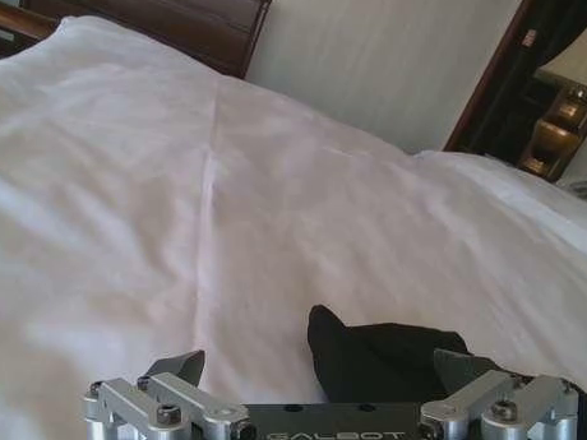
Of the spot at pixel (569,72) and the spot at pixel (59,10), the one with the larger depth is the spot at pixel (59,10).
The offset in depth of the spot at pixel (296,305) relative to the spot at pixel (322,360) is 0.07 meters.
When the spot at pixel (581,54) and the spot at pixel (257,137) are compared by distance to the camera, the closer is the spot at pixel (257,137).
The camera is separated from the spot at pixel (581,142) by 2.30 meters.
The straight-line distance between the spot at pixel (569,72) and the spot at pixel (59,10) is 2.37 meters.
